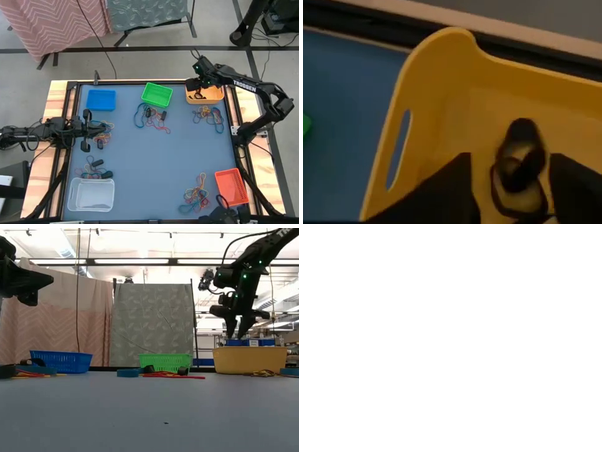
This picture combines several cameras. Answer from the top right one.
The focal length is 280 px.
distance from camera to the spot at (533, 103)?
Around 213 mm.

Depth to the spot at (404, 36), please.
Around 230 mm.

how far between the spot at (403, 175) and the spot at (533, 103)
Around 109 mm.

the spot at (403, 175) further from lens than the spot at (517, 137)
No.

